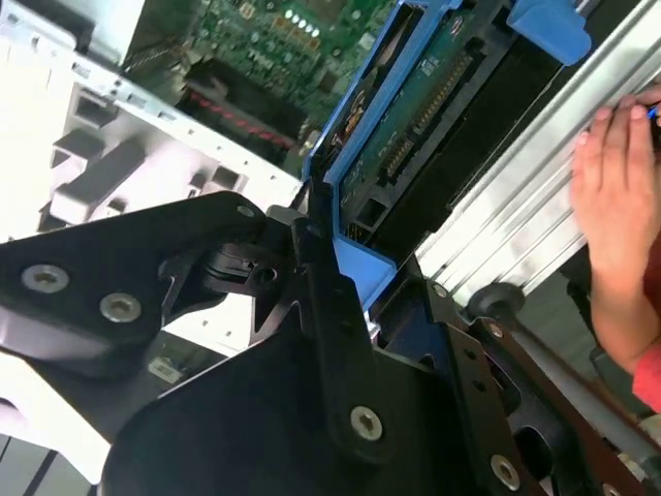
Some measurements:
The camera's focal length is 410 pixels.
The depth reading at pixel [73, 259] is 0.070 meters.
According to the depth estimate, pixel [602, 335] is 0.632 meters from the camera.
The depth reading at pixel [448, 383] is 0.085 meters.
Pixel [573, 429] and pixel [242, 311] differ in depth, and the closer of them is pixel [573, 429].
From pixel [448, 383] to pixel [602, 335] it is 0.688 meters.
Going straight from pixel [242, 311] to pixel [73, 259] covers 0.560 meters.
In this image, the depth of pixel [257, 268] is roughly 0.107 meters.
